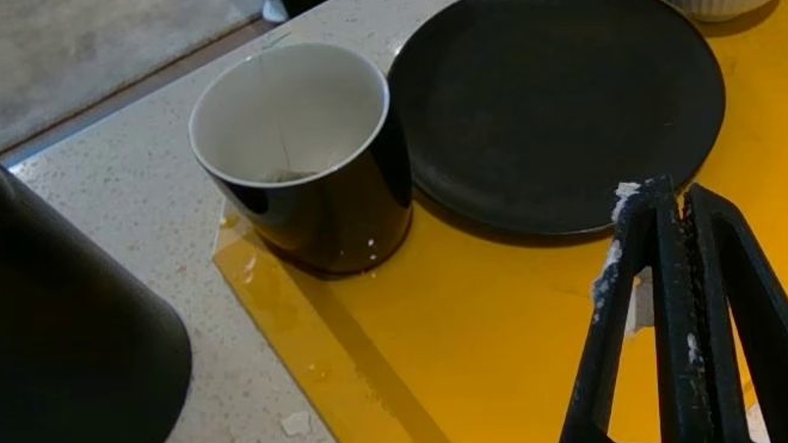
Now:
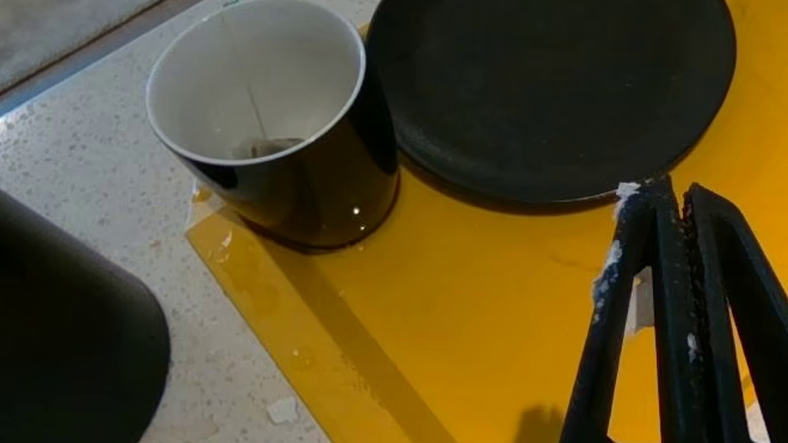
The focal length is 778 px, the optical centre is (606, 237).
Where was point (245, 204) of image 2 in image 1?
[271, 228]
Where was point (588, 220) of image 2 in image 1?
[586, 251]
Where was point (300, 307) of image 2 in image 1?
[317, 324]
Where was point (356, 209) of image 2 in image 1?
[371, 240]
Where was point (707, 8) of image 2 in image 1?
[699, 63]
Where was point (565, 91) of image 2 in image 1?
[567, 135]
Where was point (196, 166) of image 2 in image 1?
[231, 189]
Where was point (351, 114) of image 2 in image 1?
[374, 146]
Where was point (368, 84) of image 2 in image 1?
[390, 120]
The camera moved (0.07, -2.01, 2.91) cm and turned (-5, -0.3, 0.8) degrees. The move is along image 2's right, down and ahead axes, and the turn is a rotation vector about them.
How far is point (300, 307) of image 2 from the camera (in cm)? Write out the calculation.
In image 1: (317, 324)
Lens distortion: small
Corrected for the turn = (317, 324) rotated by (5, 0.3, -0.8) degrees = (324, 260)
Parallax in y = 260 − 307 = -47 px
Pixels from centre = 260 − 237 = 23 px
Depth = (focal length × move down − pixels from centre × move ahead) ÷ parallax = (778 × (-2.01) − 23 × 2.91) ÷ (-47) = (-1563.78 − 66.93) ÷ (-47) = -1630.71 ÷ (-47) = 34.7 cm
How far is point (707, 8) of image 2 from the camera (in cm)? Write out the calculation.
In image 1: (699, 63)
Lens distortion: small
Corrected for the turn = (699, 63) rotated by (5, 0.3, -0.8) degrees = (702, -11)
Parallax in y = -11 − 8 = -19 px
Pixels from centre = -11 − 237 = -248 px
Depth = (focal length × move down − pixels from centre × move ahead) ÷ parallax = (778 × (-2.01) − (-248) × 2.91) ÷ (-19) = (-1563.78 − (-721.68)) ÷ (-19) = -842.1 ÷ (-19) = 44.3 cm
